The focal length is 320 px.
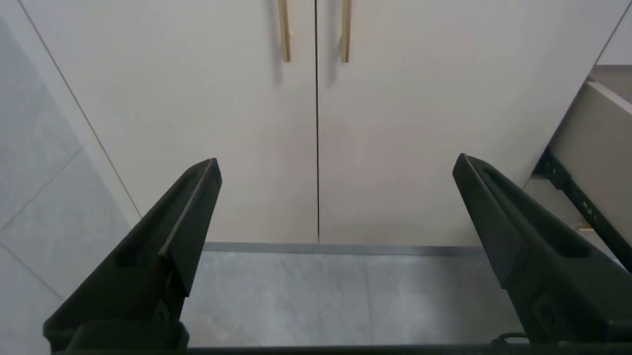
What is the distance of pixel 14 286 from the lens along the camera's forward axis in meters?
0.464

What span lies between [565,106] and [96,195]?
2.792ft

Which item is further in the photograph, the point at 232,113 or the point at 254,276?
the point at 254,276

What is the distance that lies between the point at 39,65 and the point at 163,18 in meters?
0.218

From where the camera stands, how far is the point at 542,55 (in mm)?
455

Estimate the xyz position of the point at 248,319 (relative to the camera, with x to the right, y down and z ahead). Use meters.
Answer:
(-0.151, 0.317, 0.729)

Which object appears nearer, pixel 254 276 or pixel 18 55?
pixel 18 55

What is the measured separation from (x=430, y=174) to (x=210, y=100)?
41.4 cm

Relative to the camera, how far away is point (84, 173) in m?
0.580

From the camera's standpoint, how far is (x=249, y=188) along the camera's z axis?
634 millimetres

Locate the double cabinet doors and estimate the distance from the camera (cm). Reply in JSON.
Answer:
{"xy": [316, 119], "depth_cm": 53.2}

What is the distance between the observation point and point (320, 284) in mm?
788

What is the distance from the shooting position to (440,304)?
2.446ft

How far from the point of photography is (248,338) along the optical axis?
2.292ft

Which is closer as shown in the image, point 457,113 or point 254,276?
point 457,113

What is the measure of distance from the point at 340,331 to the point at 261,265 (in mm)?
258

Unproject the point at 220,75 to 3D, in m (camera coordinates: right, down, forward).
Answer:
(-0.141, -0.160, 0.479)

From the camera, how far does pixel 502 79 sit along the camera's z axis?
1.570 feet
